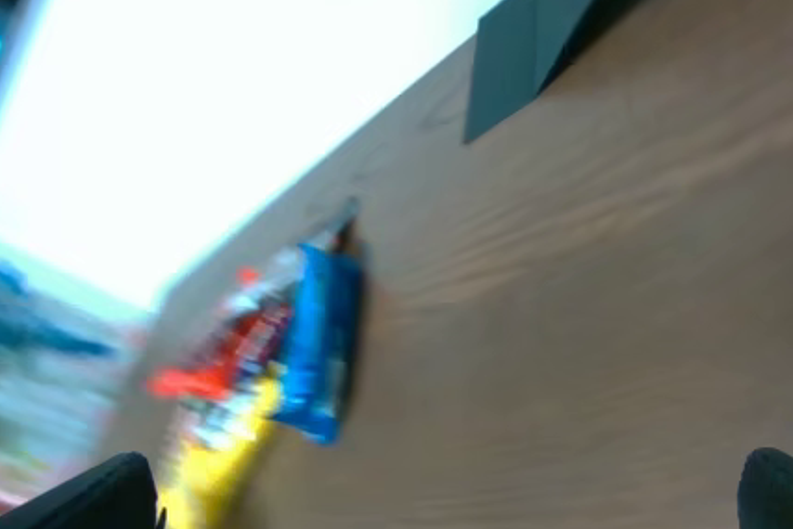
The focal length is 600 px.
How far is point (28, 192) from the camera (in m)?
1.047
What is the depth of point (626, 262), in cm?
30.9
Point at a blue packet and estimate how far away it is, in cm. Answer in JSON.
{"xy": [325, 305], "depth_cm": 46.9}
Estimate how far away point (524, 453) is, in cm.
29.4
